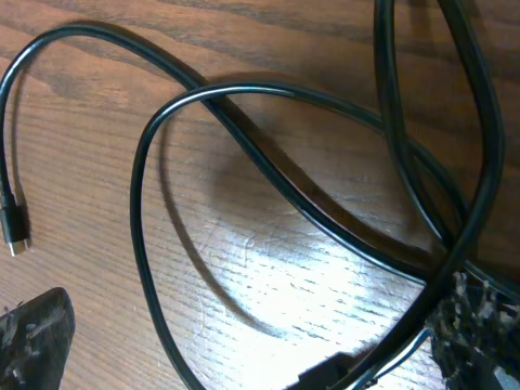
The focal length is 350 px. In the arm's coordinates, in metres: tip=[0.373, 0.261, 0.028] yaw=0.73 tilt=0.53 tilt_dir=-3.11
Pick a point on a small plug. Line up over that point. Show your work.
Small plug: at (15, 229)
Where the gripper would land: (280, 280)
Gap right in the image ≈ -0.140 m
Gap up in the image ≈ 0.007 m
Image right, in the arm's axes = (cos(yaw), sin(yaw)) = (cos(0.73), sin(0.73)) = (0.745, 0.667)
Image up, in the arm's axes = (-sin(yaw), cos(yaw)) = (-0.667, 0.745)
Move = gap right × image right + gap up × image up = -0.140 × (0.745, 0.667) + 0.007 × (-0.667, 0.745) = (-0.109, -0.088) m
Target = tip + move = (0.373, 0.261) + (-0.109, -0.088) = (0.264, 0.173) m
Length of the move = √((-0.109)² + (-0.088)²) = 0.140 m
Already lined up (within 0.02 m)? 0.140 ≥ 0.02, so no
